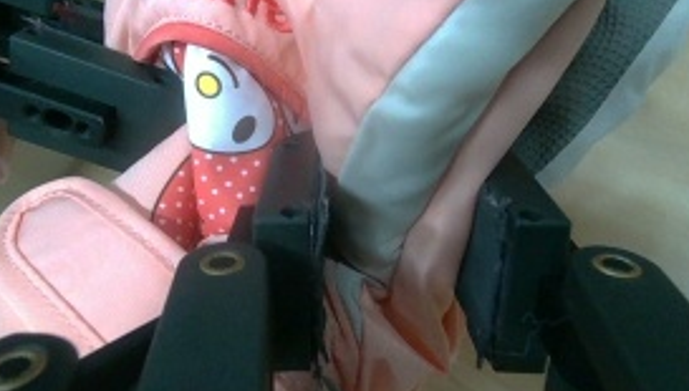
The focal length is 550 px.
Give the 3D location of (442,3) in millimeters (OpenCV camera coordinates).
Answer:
(12, -24, 67)

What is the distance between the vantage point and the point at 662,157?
0.189 metres

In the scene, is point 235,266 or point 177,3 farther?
point 177,3

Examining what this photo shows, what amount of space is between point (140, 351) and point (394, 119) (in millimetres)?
43

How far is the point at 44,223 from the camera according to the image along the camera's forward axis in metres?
0.088

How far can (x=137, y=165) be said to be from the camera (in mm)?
95

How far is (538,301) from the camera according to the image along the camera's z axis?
7.8cm

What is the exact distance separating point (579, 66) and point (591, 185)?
109mm

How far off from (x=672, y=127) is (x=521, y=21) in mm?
154

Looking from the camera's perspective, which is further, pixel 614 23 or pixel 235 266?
pixel 614 23

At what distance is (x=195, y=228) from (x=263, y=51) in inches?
1.29

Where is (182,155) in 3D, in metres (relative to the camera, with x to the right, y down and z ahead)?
(-0.028, -0.007, 0.093)

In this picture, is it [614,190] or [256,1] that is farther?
[614,190]

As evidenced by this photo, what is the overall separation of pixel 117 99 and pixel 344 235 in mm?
47

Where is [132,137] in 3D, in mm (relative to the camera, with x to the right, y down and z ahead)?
(-38, -10, 97)

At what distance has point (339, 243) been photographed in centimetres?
9.1

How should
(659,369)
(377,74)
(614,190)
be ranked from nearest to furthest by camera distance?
(659,369), (377,74), (614,190)

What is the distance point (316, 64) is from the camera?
0.084 meters

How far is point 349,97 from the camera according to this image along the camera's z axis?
0.257 feet

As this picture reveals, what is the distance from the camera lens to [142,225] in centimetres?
8.8

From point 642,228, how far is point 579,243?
20mm

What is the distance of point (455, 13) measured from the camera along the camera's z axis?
66mm

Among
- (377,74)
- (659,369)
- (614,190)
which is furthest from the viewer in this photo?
(614,190)
